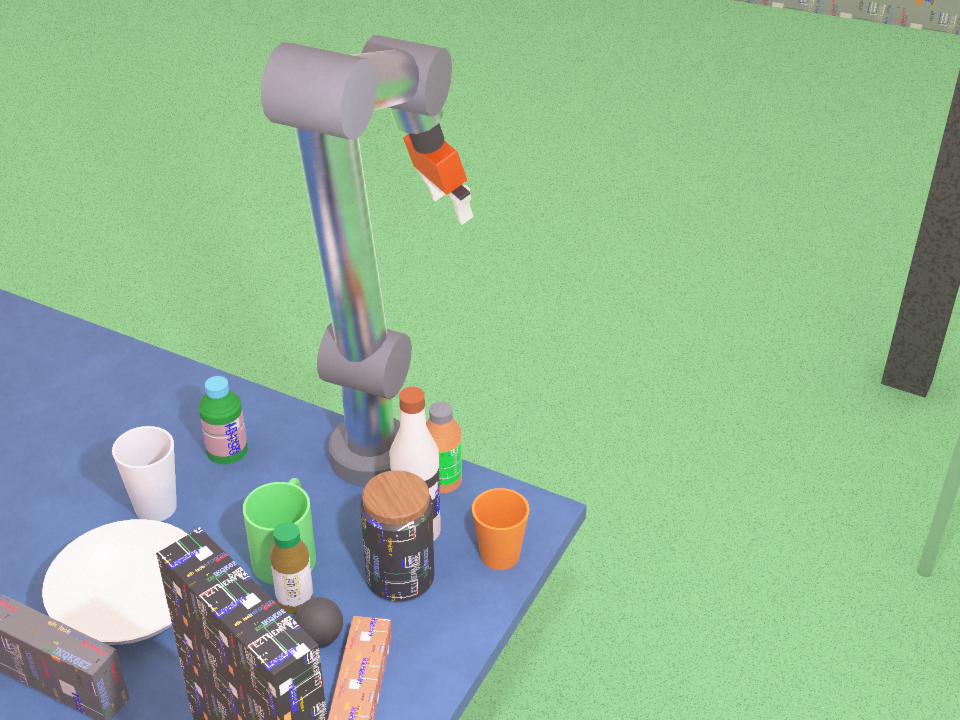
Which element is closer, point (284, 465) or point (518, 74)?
point (284, 465)

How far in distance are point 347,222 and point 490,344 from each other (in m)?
1.707

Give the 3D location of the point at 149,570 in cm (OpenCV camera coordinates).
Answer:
(-41.0, 26.1, 171.9)

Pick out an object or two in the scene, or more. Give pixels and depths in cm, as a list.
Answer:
- bottle [222, 422]: 182.1 cm
- bowl [112, 582]: 170.6 cm

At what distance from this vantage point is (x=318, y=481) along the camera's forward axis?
184.5 cm

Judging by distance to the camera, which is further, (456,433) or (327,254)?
(456,433)

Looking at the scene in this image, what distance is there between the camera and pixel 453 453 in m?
1.789

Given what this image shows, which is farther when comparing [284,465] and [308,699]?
[284,465]

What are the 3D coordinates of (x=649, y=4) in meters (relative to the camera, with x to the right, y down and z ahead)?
(0.563, -1.180, 4.596)

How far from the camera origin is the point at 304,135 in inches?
57.68

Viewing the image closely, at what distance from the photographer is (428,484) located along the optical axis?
1693 millimetres

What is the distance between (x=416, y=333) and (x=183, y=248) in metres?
0.697

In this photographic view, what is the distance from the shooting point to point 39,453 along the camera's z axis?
1885mm

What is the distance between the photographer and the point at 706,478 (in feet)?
9.542

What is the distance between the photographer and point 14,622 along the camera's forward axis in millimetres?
1548

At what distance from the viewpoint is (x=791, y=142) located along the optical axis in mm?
3933

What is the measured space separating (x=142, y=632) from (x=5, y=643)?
0.159m

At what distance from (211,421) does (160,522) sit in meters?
0.161
